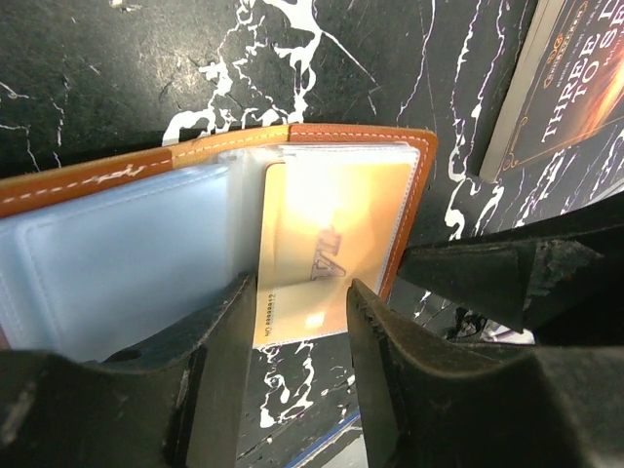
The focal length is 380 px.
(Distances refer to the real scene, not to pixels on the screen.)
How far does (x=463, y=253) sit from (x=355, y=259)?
0.149 feet

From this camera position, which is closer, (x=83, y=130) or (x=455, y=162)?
(x=83, y=130)

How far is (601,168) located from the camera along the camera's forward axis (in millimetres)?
378

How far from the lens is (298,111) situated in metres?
0.13

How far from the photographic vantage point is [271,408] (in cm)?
22.6

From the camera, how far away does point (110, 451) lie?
0.155 ft

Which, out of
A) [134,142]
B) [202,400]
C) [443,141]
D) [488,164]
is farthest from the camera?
[488,164]

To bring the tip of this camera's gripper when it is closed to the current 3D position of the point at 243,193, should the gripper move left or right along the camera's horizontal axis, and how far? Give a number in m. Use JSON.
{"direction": "left", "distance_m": 0.018}

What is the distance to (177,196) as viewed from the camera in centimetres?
10.4

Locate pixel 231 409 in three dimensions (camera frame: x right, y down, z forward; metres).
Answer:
(-0.020, 0.047, 0.105)

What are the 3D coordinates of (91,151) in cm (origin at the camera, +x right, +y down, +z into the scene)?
(-5.3, -2.1, 9.5)

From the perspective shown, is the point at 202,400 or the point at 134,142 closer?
the point at 202,400

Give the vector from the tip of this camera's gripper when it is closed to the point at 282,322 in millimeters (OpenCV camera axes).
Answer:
(-8, 17, 14)

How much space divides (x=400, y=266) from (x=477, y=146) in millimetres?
89

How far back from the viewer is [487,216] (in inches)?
10.56

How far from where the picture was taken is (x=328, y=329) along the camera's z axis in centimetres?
17.8

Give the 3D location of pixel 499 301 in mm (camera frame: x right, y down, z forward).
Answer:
(88, 29, 172)

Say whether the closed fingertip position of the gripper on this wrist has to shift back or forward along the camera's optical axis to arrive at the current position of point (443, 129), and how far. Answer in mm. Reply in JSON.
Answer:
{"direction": "forward", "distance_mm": 31}

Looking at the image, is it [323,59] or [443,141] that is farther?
[443,141]

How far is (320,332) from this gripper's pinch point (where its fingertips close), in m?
0.04

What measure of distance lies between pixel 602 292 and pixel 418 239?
0.09 m

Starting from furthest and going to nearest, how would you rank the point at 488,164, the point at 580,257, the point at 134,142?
the point at 488,164 > the point at 580,257 > the point at 134,142

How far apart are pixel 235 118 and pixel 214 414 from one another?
0.263ft

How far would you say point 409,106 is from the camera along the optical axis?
158mm

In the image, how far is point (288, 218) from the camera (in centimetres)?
13.2

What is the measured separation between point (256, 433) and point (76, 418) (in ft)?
0.72

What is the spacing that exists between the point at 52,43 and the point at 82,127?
1.8 cm
